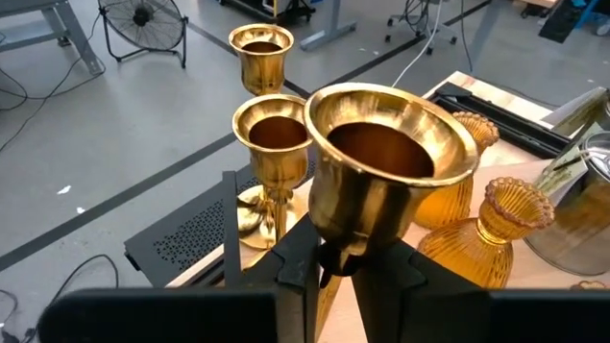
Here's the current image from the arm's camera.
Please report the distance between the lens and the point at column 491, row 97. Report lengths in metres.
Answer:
0.689 m
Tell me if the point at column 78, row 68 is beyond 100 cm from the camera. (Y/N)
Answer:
Y
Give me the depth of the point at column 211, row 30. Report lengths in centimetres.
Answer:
267.4 cm
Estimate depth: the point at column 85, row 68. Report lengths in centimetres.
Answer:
216.7 cm
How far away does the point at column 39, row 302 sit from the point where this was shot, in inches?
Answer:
44.1 in
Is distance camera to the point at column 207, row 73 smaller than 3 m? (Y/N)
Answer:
Y
